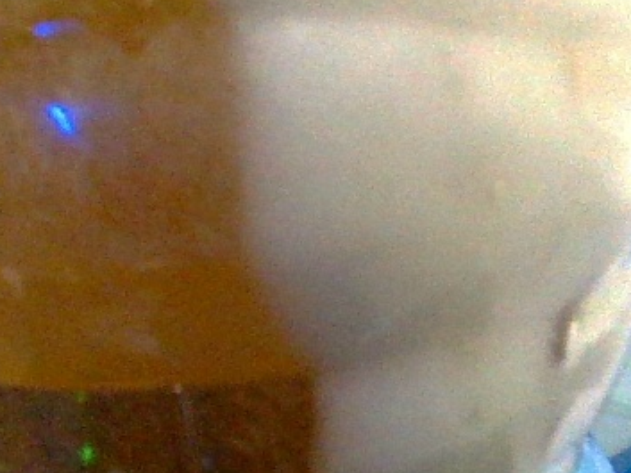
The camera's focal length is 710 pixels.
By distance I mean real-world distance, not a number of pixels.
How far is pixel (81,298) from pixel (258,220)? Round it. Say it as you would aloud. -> one inch
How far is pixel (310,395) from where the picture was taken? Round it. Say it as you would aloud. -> three inches
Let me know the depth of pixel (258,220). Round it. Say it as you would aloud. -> three inches
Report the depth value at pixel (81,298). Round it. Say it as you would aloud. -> three inches
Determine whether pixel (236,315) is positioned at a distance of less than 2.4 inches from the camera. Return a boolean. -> false
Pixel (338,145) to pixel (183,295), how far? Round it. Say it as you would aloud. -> one inch
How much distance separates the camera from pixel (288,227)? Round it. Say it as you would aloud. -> three inches
